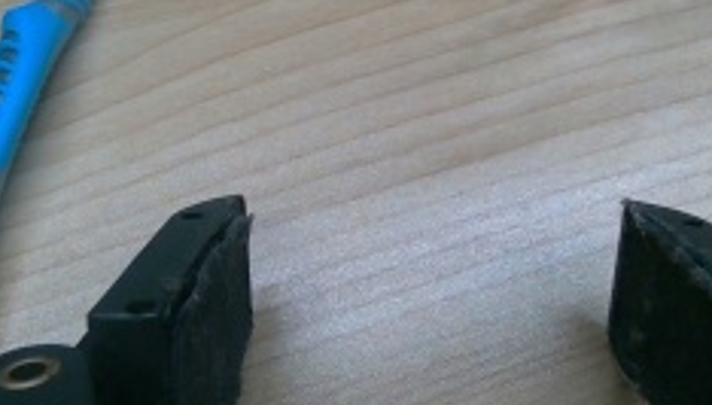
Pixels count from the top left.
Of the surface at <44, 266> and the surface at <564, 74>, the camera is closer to the surface at <44, 266>.
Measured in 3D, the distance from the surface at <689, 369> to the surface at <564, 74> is 75 millimetres.
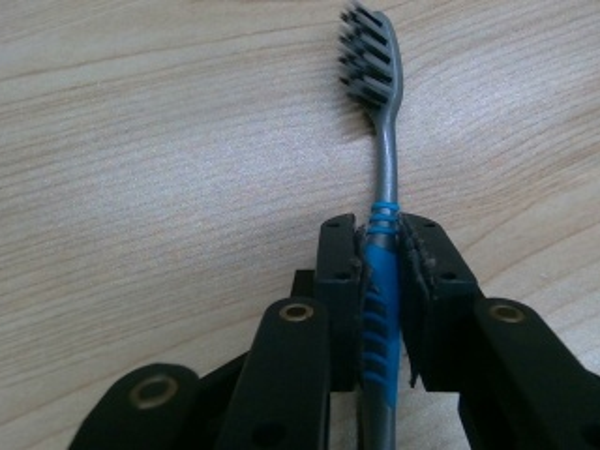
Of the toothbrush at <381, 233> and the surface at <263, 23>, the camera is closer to the toothbrush at <381, 233>.
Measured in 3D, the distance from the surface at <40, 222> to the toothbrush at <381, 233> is 93 millimetres.
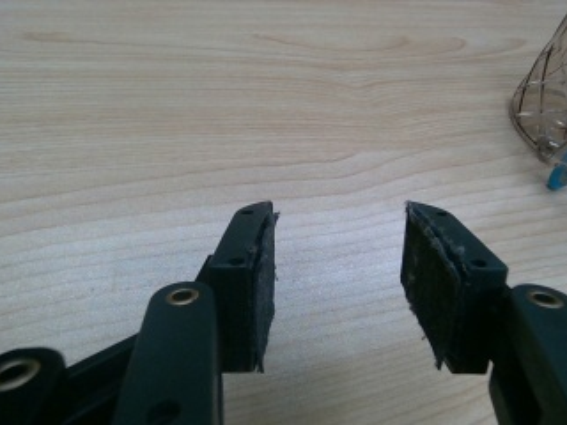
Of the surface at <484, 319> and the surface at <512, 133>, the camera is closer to the surface at <484, 319>.
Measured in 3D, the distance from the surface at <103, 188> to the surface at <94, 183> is 5 millimetres.
